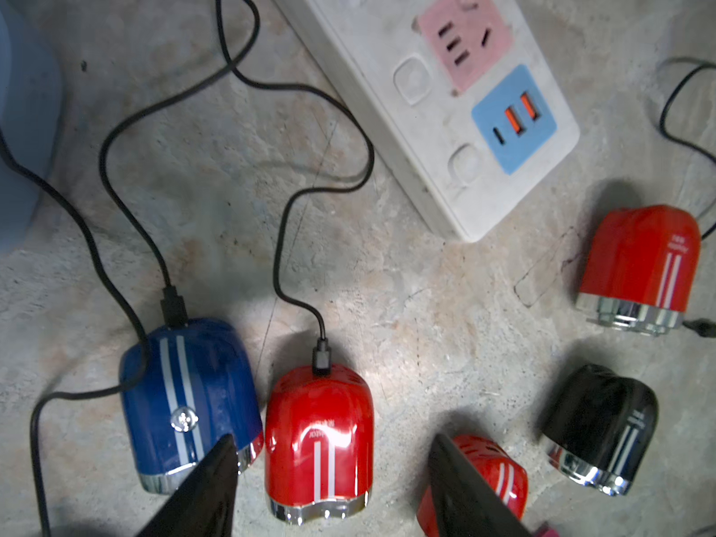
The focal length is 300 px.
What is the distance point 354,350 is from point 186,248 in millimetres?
102

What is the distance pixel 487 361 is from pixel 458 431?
0.152 feet

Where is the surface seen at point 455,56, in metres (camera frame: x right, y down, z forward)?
(0.042, -0.087, 0.137)

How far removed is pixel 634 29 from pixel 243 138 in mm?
237

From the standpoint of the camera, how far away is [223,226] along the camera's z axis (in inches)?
5.73

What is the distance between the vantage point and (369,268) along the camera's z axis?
168 millimetres

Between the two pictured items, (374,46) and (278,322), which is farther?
(278,322)

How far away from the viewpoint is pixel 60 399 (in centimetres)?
13.5

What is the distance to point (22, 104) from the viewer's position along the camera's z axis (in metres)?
0.100

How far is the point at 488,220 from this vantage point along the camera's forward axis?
0.493 feet

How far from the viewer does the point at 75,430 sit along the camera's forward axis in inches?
5.45

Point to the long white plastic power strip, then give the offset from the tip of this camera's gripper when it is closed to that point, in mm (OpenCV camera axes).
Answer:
(430,125), offset (39, -111, 43)

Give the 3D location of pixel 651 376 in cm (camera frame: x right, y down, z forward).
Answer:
(21.1, 7.3, 23.5)

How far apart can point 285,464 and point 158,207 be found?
12.9 centimetres

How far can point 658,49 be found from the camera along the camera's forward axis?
201mm

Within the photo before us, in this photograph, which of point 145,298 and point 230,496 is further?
point 145,298

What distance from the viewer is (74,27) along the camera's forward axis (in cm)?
12.0
